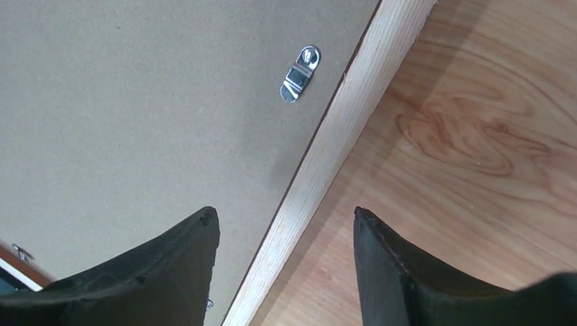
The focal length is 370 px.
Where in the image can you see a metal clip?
(301, 74)

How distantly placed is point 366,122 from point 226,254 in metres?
0.126

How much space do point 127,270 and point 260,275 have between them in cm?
13.6

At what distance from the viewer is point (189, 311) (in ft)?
0.359

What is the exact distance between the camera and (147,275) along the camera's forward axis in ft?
0.269

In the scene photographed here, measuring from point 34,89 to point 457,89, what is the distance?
0.769 ft

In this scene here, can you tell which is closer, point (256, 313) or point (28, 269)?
point (256, 313)

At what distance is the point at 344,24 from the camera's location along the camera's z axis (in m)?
0.135

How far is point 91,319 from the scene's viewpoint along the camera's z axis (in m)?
0.060

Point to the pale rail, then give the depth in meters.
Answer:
(349, 113), 0.146 meters

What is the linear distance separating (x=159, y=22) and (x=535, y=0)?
0.144 meters

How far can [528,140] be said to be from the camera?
0.418ft

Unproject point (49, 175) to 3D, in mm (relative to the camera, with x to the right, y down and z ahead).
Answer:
(-169, 9, 264)

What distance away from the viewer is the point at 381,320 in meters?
0.089

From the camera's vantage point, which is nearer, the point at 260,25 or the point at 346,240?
the point at 260,25

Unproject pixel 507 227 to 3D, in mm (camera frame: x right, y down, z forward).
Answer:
(88, 26, 145)

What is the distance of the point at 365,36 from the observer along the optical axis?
133 mm

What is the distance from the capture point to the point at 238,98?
169mm

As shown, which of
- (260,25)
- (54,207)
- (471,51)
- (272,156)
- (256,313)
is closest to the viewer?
(471,51)
